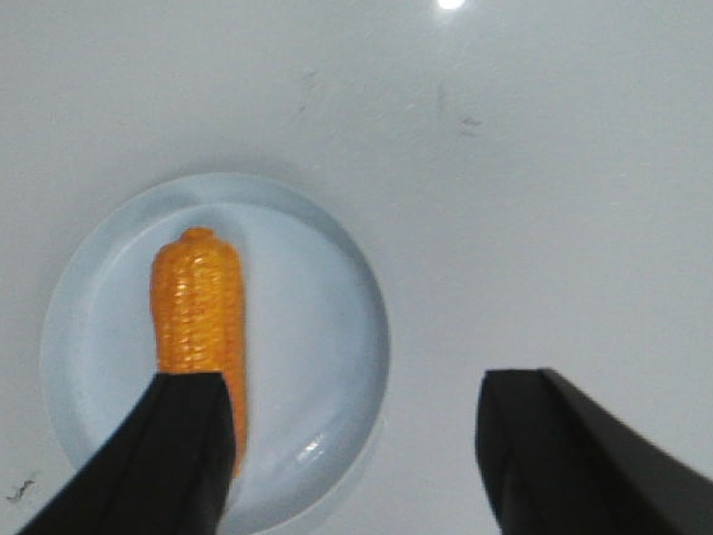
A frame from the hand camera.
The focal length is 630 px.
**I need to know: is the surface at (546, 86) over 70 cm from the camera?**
nope

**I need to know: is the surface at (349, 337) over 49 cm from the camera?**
nope

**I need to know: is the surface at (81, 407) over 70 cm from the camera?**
nope

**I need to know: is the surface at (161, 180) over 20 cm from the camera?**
yep

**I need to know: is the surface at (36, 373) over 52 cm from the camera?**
nope

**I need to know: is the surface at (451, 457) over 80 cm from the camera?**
nope

